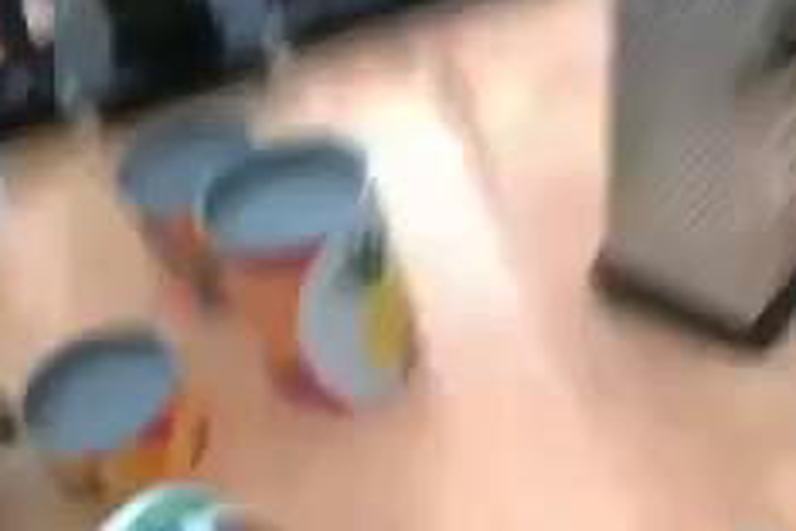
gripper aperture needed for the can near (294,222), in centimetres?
5.9 centimetres
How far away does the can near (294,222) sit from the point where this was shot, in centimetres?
38.6 centimetres
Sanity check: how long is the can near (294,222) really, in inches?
4.0 inches
